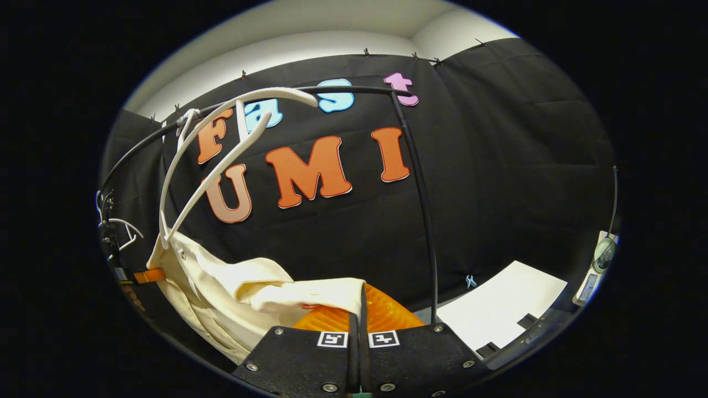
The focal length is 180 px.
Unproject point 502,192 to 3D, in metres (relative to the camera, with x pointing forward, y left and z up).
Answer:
(0.908, -1.038, 0.089)

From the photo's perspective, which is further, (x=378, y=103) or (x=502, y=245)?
(x=502, y=245)

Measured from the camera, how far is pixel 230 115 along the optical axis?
686mm

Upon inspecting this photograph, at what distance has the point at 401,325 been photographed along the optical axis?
0.241 feet

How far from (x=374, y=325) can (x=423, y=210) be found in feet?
1.027

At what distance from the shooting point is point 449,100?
0.847m

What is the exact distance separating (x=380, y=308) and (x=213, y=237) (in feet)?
3.759

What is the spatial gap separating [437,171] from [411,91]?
0.574 meters

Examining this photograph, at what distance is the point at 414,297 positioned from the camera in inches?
39.88

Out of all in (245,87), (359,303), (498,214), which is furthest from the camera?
(498,214)

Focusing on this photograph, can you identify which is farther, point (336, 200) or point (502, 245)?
point (502, 245)

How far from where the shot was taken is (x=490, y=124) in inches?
28.74

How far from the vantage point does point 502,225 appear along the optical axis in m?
0.965

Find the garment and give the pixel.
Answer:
(221,287)

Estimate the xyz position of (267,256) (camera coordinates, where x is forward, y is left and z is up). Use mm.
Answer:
(841, 474, -332)

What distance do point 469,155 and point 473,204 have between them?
35.6 centimetres

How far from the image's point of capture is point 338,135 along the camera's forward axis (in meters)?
0.793

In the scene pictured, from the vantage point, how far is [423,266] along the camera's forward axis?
97.0 centimetres
